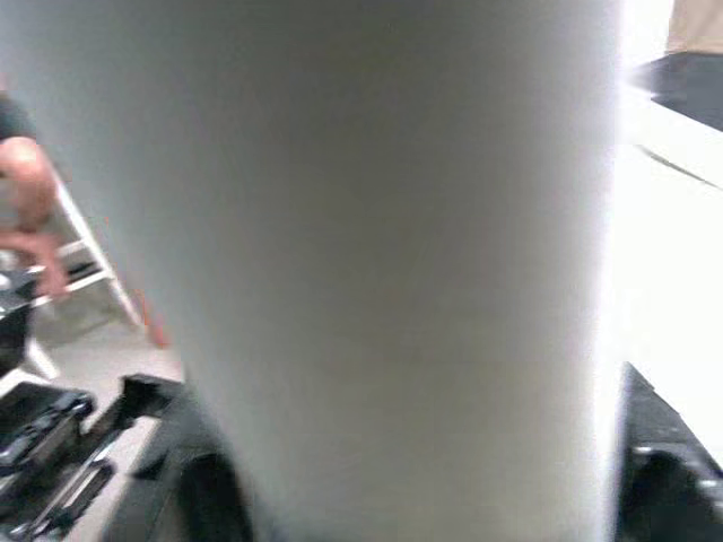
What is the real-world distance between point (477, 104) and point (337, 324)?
2.4 cm

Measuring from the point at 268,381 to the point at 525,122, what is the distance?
3.7cm

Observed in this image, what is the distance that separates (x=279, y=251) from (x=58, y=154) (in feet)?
0.080

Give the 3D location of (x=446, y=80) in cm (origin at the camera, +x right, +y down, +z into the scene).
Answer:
(0.7, -1.5, 3.6)

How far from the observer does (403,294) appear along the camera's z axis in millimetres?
45

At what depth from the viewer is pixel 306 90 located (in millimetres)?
37

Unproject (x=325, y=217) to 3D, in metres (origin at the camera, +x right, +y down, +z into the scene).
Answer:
(-0.003, -0.005, 0.041)

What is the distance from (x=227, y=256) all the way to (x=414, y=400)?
2.5cm

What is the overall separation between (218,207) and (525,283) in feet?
0.099

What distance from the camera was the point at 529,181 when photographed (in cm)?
4.1

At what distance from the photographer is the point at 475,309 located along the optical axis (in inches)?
1.80

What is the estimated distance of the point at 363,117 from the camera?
3.8 centimetres

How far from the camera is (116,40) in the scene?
3.6cm

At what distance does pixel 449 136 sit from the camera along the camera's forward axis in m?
0.038

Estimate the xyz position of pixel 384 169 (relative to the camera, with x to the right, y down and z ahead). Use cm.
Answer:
(0.2, -0.8, 4.0)

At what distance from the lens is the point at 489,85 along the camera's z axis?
0.037 metres

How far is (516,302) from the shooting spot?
46 millimetres
